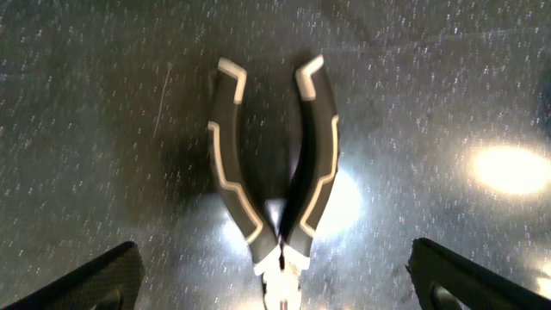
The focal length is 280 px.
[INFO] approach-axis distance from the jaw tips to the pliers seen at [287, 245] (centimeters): 2.8
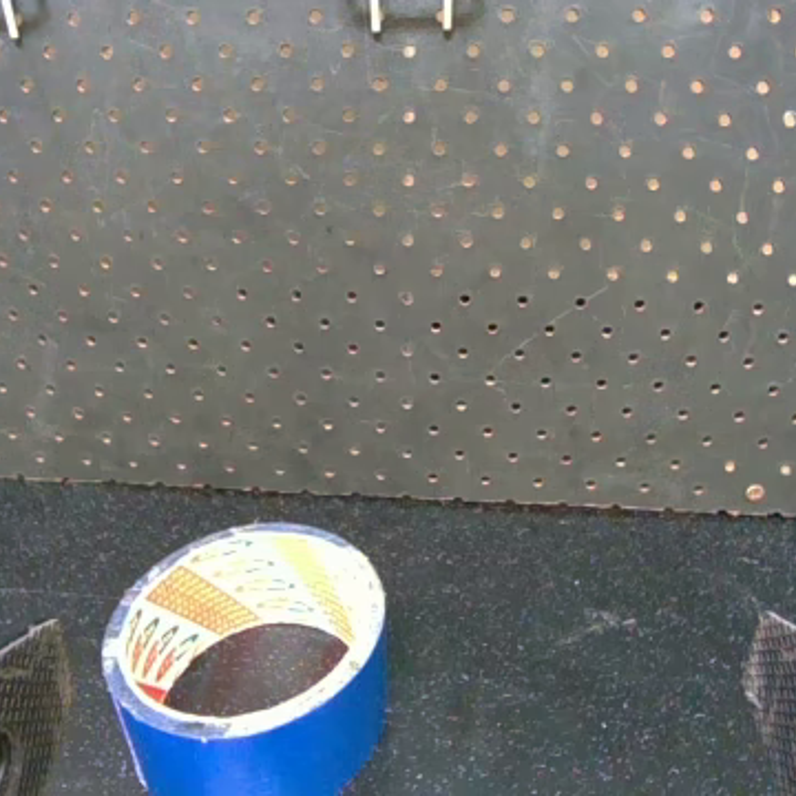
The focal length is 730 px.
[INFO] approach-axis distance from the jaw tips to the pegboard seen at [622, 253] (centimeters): 23.1
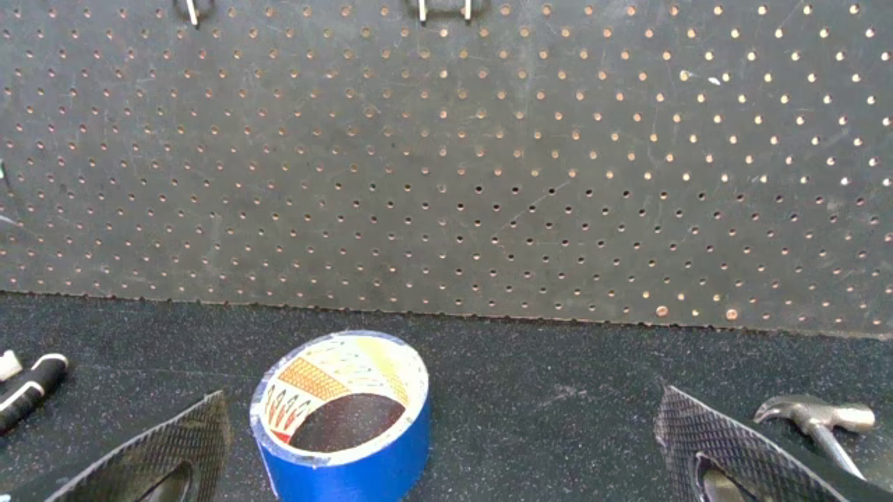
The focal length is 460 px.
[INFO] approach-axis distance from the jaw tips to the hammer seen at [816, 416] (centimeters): 11.3
